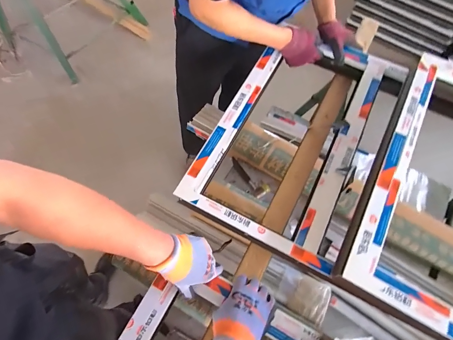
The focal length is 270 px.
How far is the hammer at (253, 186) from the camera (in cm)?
89.9
